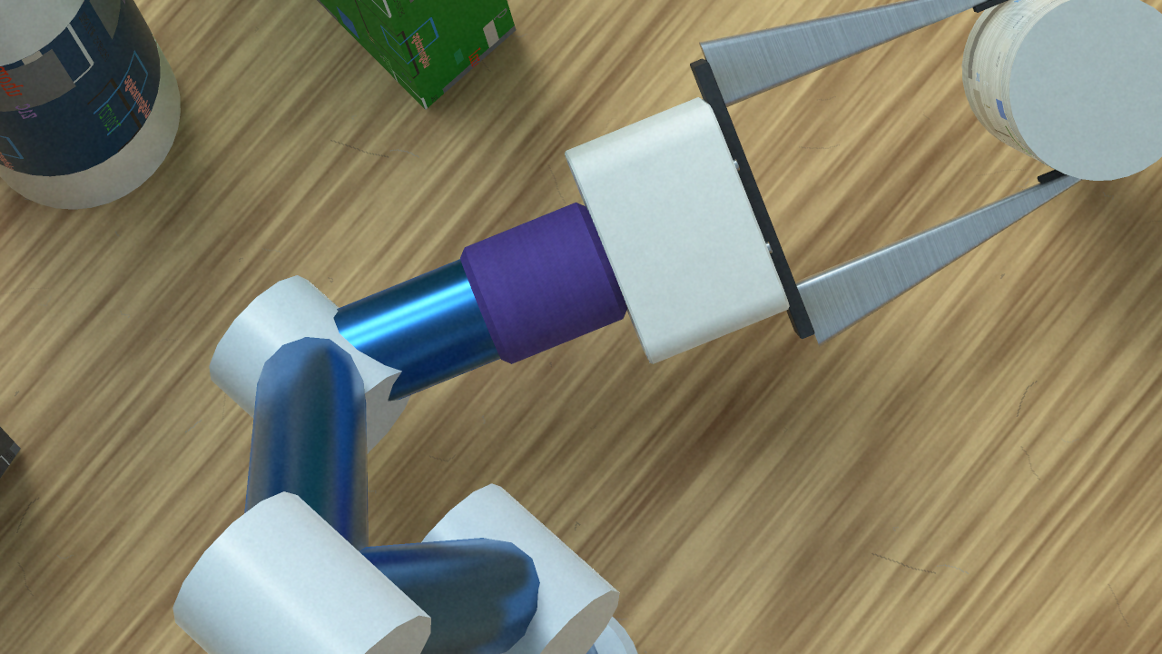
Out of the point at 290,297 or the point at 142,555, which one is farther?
the point at 142,555

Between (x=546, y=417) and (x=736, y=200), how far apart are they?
16.8 cm

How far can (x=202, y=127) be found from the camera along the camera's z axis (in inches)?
56.93

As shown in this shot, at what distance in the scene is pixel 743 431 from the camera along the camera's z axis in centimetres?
137.8

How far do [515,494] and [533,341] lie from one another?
0.403ft

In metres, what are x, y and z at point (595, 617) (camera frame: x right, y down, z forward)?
(0.005, 0.102, 1.177)

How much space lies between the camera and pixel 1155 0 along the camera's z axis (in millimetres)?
1419

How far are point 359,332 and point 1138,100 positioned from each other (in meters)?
0.303

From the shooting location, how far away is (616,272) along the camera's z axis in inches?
49.78

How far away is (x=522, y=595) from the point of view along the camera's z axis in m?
1.141

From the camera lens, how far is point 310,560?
1.006 metres

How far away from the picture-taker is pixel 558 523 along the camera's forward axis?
1.374 meters

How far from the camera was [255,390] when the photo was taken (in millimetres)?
1271

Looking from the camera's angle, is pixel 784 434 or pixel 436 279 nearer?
pixel 436 279

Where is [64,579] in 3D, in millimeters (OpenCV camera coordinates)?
(-214, 104, 1388)

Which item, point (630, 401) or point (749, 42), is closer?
point (749, 42)

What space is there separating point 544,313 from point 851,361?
17.1 centimetres

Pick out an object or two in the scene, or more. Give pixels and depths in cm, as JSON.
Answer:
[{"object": "bottle", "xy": [1070, 83], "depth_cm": 121.8}]
